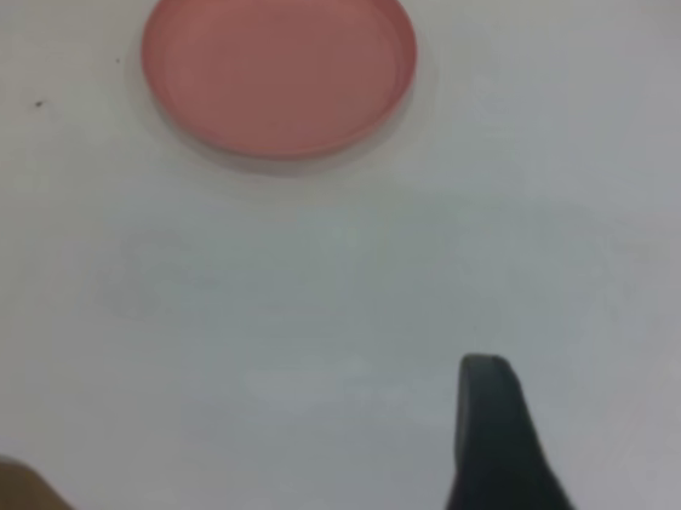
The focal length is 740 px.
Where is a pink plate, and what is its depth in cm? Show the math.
Location: (280, 52)
Opposite edges: (142, 55), (416, 55)
Size in pixels = 416 - 142 = 274 px
Real size: about 20.1 cm
Depth = focal length * real size / size in pixels = 740 * 20.1 / 274 = 54.3 cm
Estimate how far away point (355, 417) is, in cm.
42.6
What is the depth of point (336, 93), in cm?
54.1
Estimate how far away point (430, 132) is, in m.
0.531
